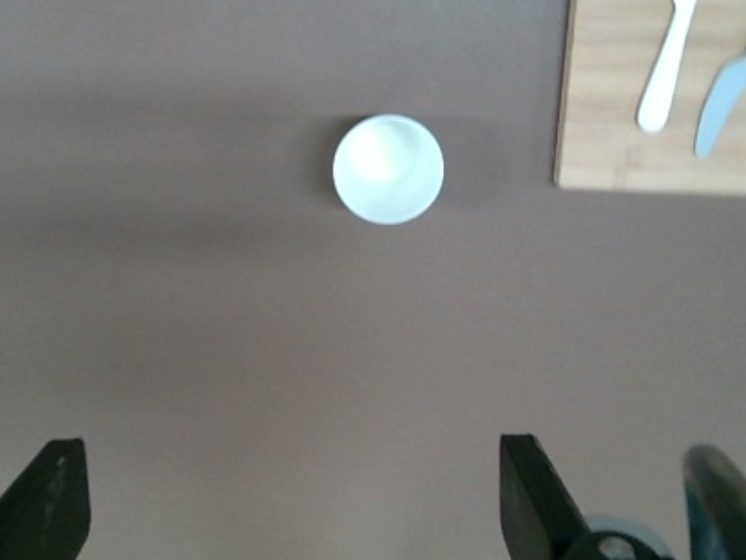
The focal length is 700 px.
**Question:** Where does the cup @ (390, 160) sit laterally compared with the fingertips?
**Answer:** 0.056 meters right

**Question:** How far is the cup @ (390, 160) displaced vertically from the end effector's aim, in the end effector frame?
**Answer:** 0.038 meters up

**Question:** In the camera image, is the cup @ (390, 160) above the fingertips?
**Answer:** yes

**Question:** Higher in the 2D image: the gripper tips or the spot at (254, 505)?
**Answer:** the gripper tips

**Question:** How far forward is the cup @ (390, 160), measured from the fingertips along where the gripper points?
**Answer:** 0.405 meters

